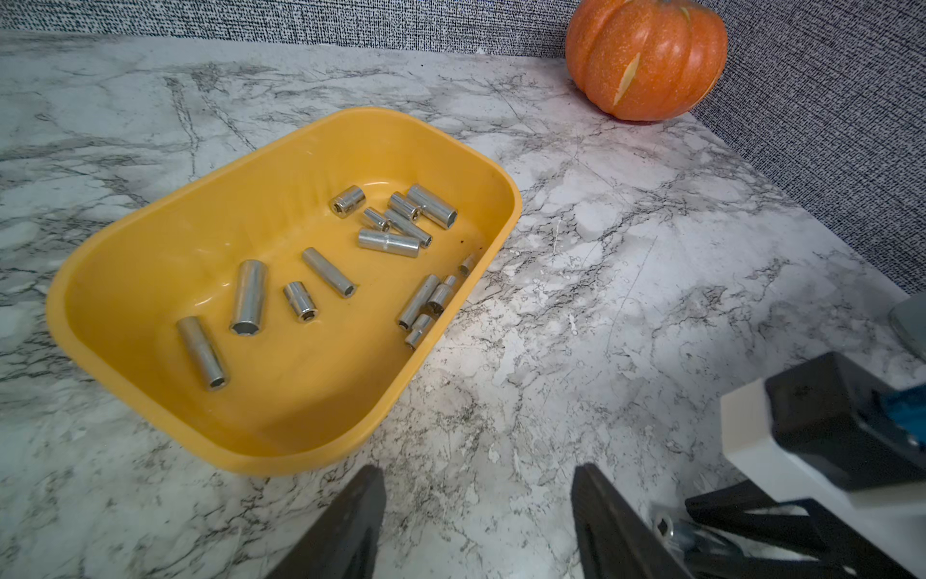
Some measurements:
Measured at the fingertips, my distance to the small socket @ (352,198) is 23.2 centimeters.
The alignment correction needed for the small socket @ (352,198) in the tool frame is 9.9 centimeters to the left and 3.4 centimeters up.
